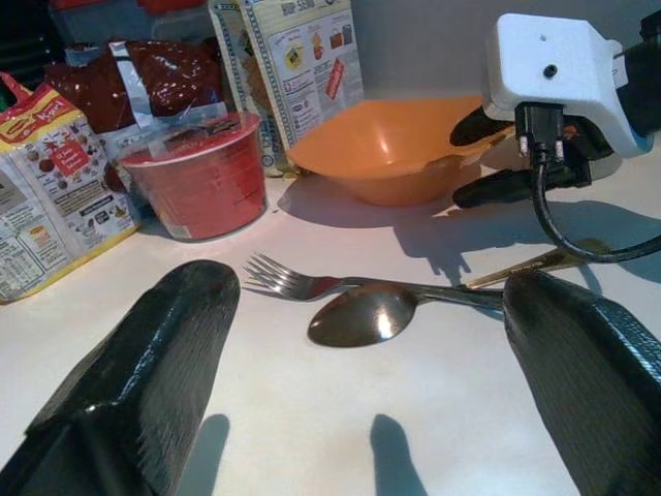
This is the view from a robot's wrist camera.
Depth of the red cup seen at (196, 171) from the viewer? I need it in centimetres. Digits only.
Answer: 33.3
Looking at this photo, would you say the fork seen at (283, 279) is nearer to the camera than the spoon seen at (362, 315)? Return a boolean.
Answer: false
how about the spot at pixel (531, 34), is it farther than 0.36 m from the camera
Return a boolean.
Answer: false
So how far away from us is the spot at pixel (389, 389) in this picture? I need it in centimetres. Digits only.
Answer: 20.1
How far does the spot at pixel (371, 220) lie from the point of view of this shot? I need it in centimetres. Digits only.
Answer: 34.7
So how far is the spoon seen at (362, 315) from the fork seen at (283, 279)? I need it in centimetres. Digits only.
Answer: 7.1
